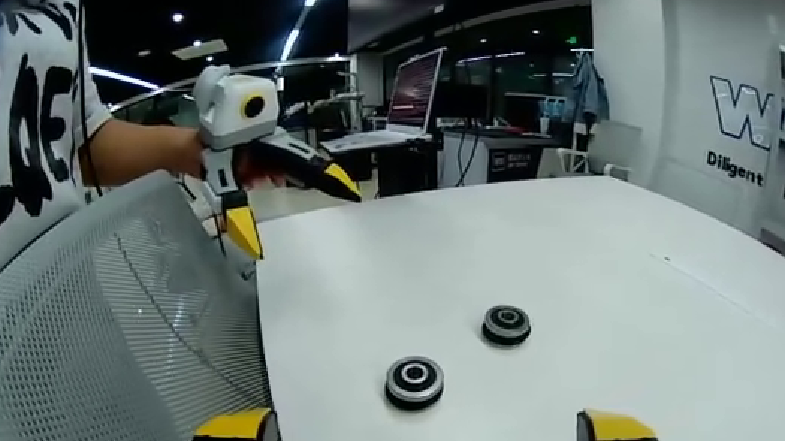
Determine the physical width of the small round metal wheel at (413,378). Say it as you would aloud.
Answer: four centimetres
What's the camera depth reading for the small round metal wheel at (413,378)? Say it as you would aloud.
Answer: twenty-two centimetres
